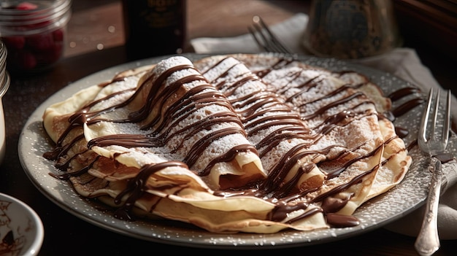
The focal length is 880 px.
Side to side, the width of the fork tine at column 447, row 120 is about 0.3cm.
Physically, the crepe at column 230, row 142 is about 22.9cm in length.
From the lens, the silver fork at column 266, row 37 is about 79.4cm away.
